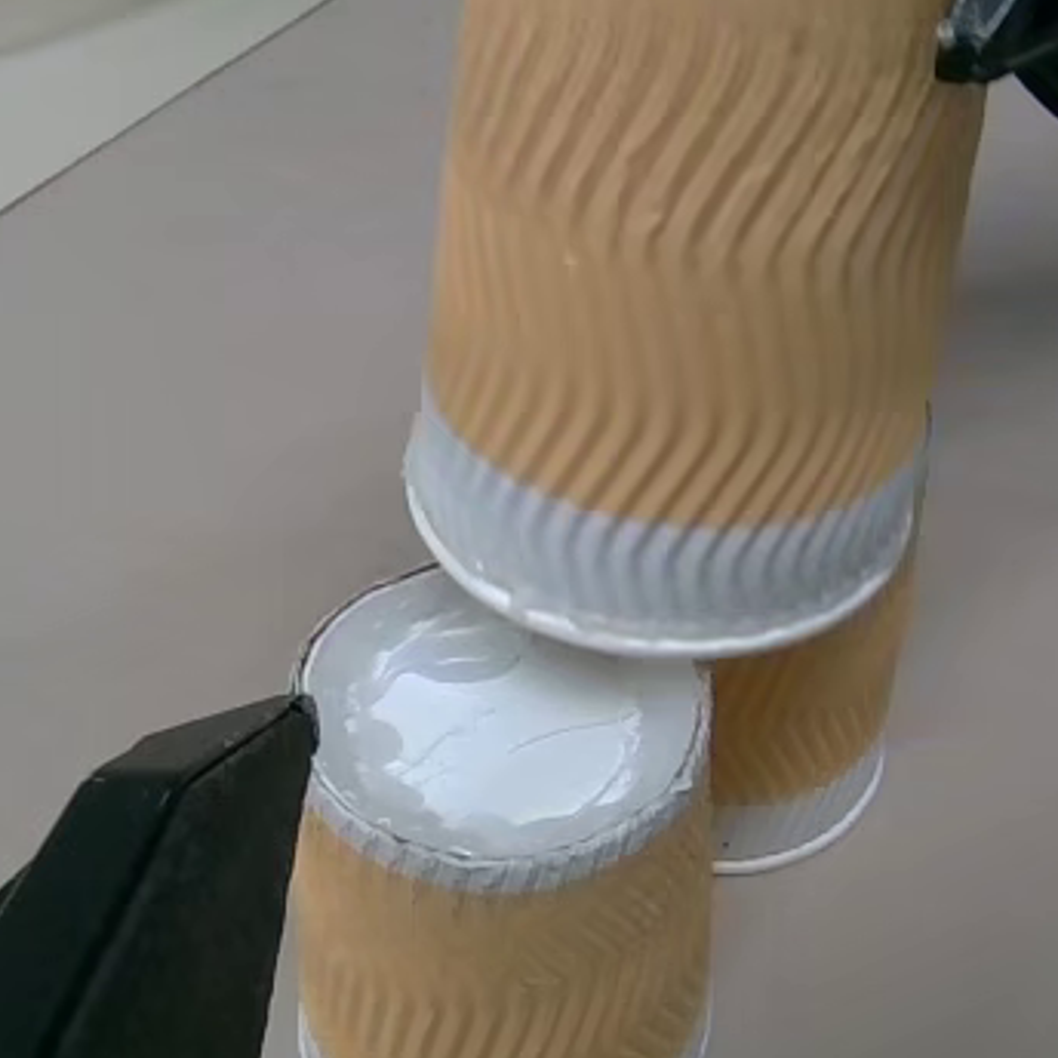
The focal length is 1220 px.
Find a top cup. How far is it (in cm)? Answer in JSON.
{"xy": [711, 152], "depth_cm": 11.7}
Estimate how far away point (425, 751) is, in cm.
14.6
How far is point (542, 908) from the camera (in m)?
0.141
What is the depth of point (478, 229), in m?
0.133
